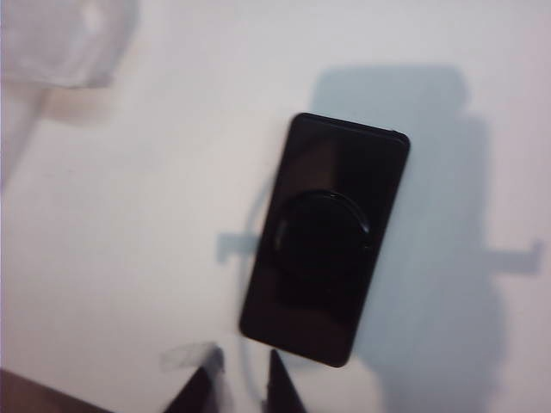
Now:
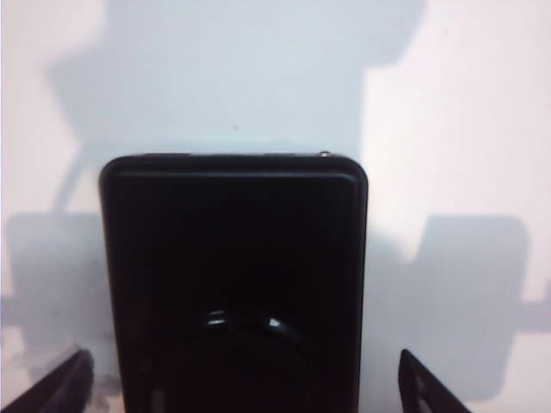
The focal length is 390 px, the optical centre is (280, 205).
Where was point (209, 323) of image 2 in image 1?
[319, 195]
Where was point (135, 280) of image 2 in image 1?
[293, 166]
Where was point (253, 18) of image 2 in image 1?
[376, 67]
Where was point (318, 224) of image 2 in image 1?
[382, 160]
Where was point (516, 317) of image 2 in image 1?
[476, 247]
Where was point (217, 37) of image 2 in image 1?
[357, 72]
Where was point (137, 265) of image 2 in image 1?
[296, 160]
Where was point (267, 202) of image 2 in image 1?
[361, 144]
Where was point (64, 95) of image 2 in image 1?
[282, 83]
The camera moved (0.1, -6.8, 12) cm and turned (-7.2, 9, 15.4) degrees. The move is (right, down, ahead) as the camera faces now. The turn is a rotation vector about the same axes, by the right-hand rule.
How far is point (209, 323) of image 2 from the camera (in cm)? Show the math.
In image 1: (319, 195)
Lens distortion: small
With the camera's turn undone = (319, 195) rotated by (7.2, -9, -15.4) degrees = (248, 144)
Shift in y = 144 - 323 = -179 px
Pixels from centre = 144 - 205 = -61 px
Depth = (focal length * move down - pixels from centre * move ahead) / shift = (390 * (-6.8) - (-61) * 12) / (-179) = (-2652 - (-732)) / (-179) = -1920 / (-179) = 10.7 cm
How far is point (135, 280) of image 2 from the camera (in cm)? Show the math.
In image 1: (293, 166)
Lens distortion: small
With the camera's turn undone = (293, 166) rotated by (7.2, -9, -15.4) degrees = (214, 122)
Shift in y = 122 - 280 = -158 px
Pixels from centre = 122 - 205 = -83 px
Depth = (focal length * move down - pixels from centre * move ahead) / shift = (390 * (-6.8) - (-83) * 12) / (-158) = (-2652 - (-996)) / (-158) = -1656 / (-158) = 10.5 cm
